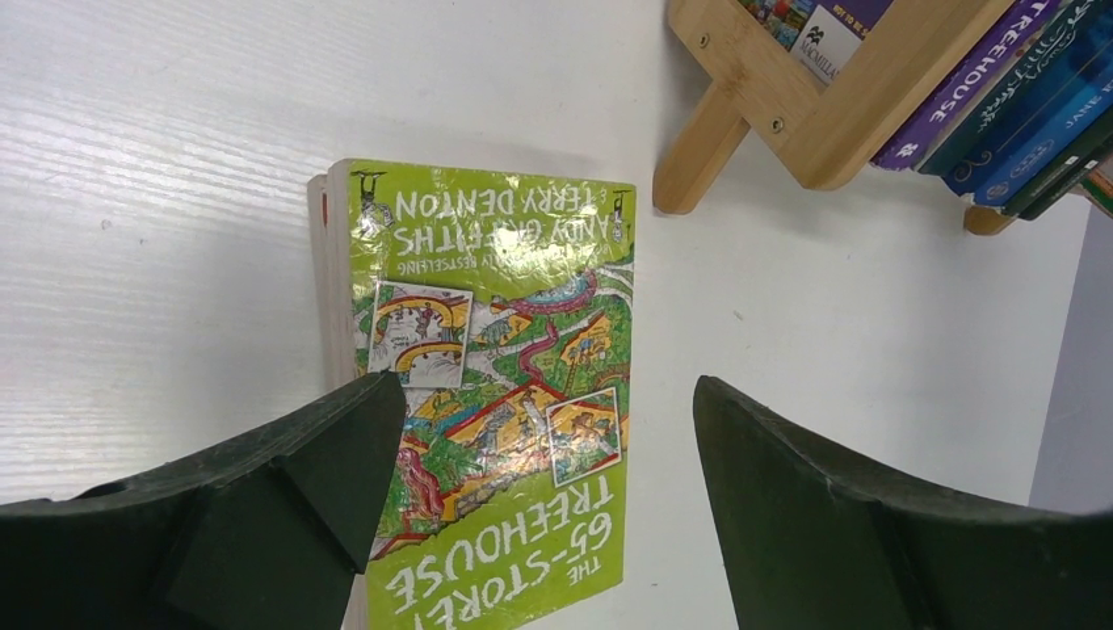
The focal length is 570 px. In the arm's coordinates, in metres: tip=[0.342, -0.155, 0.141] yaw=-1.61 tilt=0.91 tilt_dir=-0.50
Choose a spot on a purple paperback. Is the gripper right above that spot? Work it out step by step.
Purple paperback: pixel (975, 72)
Spot straight below the gripper: (450, 344)
Error right in the picture ≈ 0.168 m
Error up in the picture ≈ 0.101 m
Picture right, in the arm's axes = (cos(yaw), sin(yaw)) = (cos(-1.61), sin(-1.61)) = (-0.039, -0.999)
Picture up, in the arm's axes = (-sin(yaw), cos(yaw)) = (0.999, -0.039)
Move = error right · picture right + error up · picture up = 0.168 · (-0.039, -0.999) + 0.101 · (0.999, -0.039) = (0.094, -0.172) m
Goal = tip + move = (0.342, -0.155) + (0.094, -0.172) = (0.436, -0.327) m
Length of the move = √(0.094² + (-0.172)²) = 0.196 m
Lined up (within 0.02 m)? 0.196 ≥ 0.02, so no
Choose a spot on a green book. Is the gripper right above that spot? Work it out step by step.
Green book: pixel (481, 259)
Spot straight below the gripper: (450, 344)
Error right in the picture ≈ 0.013 m
Error up in the picture ≈ 0.033 m
Picture right, in the arm's axes = (cos(yaw), sin(yaw)) = (cos(-1.61), sin(-1.61)) = (-0.039, -0.999)
Picture up, in the arm's axes = (-sin(yaw), cos(yaw)) = (0.999, -0.039)
Move = error right · picture right + error up · picture up = 0.013 · (-0.039, -0.999) + 0.033 · (0.999, -0.039) = (0.032, -0.014) m
Goal = tip + move = (0.342, -0.155) + (0.032, -0.014) = (0.374, -0.169) m
Length of the move = √(0.032² + (-0.014)²) = 0.035 m
Lined up (within 0.02 m)? 0.035 ≥ 0.02, so no
